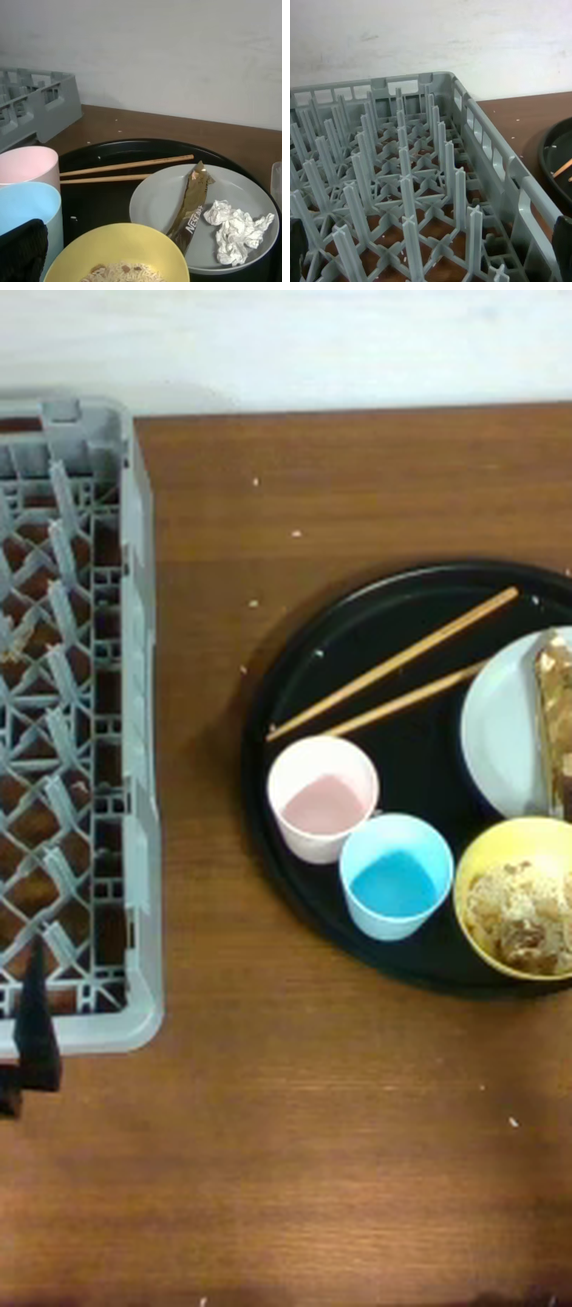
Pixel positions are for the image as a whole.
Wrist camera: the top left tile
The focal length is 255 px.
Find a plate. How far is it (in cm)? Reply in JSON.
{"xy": [154, 207], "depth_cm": 34.8}
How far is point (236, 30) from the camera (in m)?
0.532
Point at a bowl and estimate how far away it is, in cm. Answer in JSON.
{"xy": [124, 254], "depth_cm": 26.1}
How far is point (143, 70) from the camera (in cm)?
62.0
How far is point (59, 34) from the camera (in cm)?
63.2
